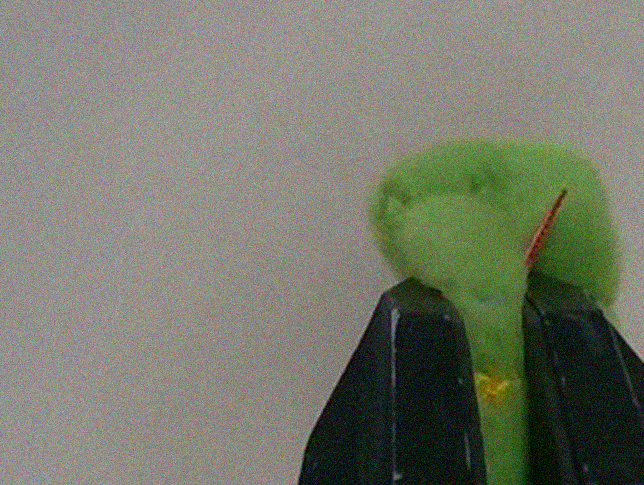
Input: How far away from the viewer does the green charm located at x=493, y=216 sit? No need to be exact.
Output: 9 centimeters.
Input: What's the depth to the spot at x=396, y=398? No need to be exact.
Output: 7 centimeters.
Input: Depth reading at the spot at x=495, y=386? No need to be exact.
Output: 8 centimeters.
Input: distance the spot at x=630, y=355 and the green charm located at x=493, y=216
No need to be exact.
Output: 3 centimeters.
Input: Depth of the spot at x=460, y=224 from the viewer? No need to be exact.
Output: 9 centimeters.
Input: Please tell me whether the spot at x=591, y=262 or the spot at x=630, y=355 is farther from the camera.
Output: The spot at x=591, y=262.
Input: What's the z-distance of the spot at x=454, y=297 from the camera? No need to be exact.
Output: 8 centimeters.
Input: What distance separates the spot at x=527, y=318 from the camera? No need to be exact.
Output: 8 centimeters.
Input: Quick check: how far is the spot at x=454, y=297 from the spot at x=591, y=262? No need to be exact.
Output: 2 centimeters.
